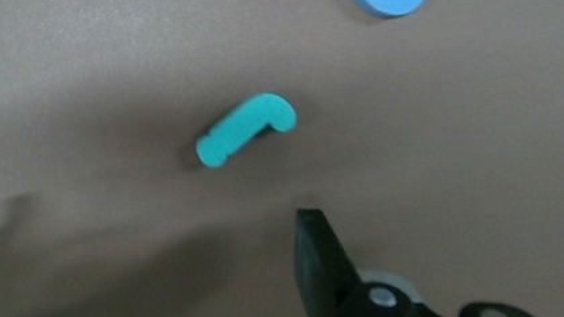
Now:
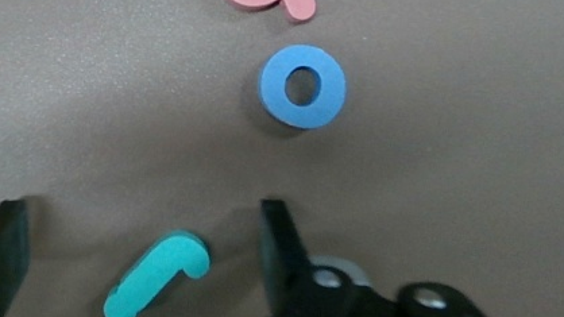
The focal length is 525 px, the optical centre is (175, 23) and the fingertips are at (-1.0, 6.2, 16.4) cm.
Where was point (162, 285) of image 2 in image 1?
[252, 134]
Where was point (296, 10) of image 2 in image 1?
out of view
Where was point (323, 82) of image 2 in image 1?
out of view
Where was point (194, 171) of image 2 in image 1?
[284, 45]
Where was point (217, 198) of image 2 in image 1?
[302, 71]
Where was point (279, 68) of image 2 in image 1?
out of view
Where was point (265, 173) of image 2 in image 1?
[348, 52]
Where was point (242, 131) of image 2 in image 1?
[331, 15]
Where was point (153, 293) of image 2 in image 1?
[243, 139]
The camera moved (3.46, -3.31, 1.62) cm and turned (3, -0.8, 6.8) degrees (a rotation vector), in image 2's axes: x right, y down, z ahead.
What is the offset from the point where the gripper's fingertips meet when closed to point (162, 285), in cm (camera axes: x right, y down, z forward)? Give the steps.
Same point in image 1: (252, 134)
Lens distortion: small
With the camera's turn undone = (252, 134) rotated by (-3, 0.8, -6.8) degrees = (275, 153)
Disparity in y = 153 − 285 = -132 px
Pixels from centre = 153 − 23 = 130 px
Depth = (focal length × move down − pixels from centre × move ahead) ÷ disparity = (525 × (-3.31) − 130 × 1.62) ÷ (-132) = (-1737.75 − 210.6) ÷ (-132) = -1948.35 ÷ (-132) = 14.8 cm
Right of the camera = (x − centre x) × depth ÷ focal length = (162 − 175) × 14.8 ÷ 525 = -0.4 cm
Down from the camera = (y − centre y) × depth ÷ focal length = (285 − 23) × 14.8 ÷ 525 = 7.4 cm
From the fingertips = (right, down, depth) − fingertips = (-0.4, 7.4, 14.8) − (-1.0, 6.2, 16.4) = (0.6, 1.2, -1.6) cm
Is that point where the fingertips would close? maybe
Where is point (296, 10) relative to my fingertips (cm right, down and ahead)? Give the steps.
Same point in image 1: out of view, so can't triangulate
Depth by eye ≈ 15.8 cm
Right of the camera = (x − centre x) × depth ÷ focal length = (296 − 175) × 15.8 ÷ 525 = 3.6 cm
Down from the camera = (y − centre y) × depth ÷ focal length = (10 − 23) × 15.8 ÷ 525 = -0.4 cm
From the fingertips = (right, down, depth) − fingertips = (3.6, -0.4, 15.8) − (-1.0, 6.2, 16.4) = (4.6, -6.6, -0.6) cm
Is that point where the fingertips would close? no
